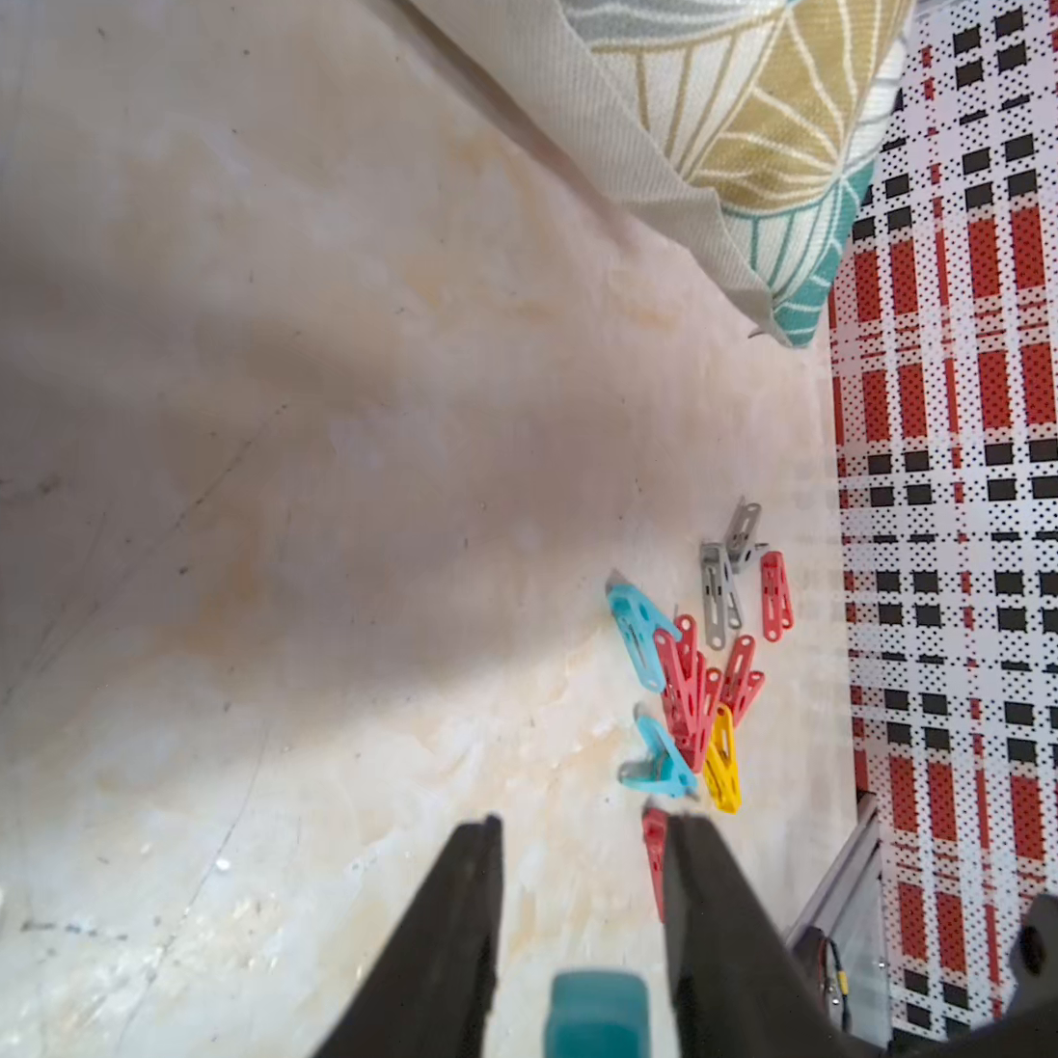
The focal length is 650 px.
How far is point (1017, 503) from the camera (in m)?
0.59
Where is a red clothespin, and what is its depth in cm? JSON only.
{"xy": [778, 607], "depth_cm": 44.9}
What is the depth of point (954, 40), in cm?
62.3
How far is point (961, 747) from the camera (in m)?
0.61
